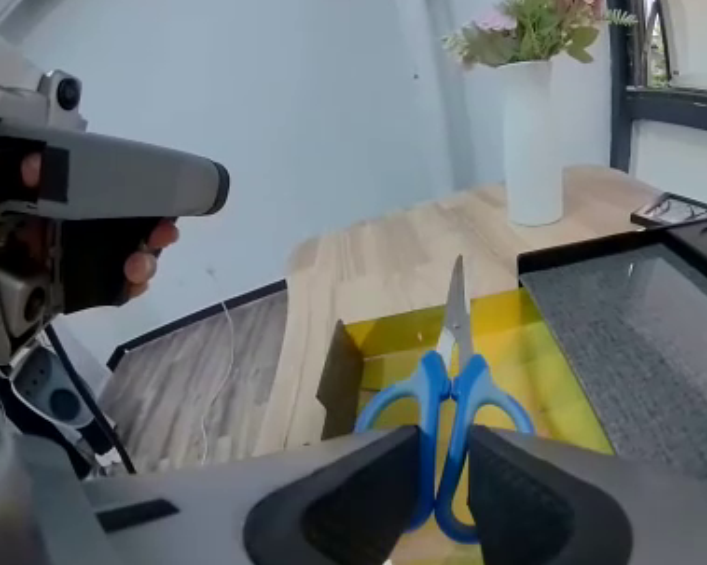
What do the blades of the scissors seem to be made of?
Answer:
Metal
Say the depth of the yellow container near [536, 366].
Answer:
Relative to the camera, the yellow container near [536, 366] sits at a depth of 7.3in.
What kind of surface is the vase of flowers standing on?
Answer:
A light wooden tabletop
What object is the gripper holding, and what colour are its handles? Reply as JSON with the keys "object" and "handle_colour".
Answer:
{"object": "scissors", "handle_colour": "blue"}
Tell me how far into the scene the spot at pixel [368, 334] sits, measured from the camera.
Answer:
The depth at the spot at pixel [368, 334] is 10.1in.
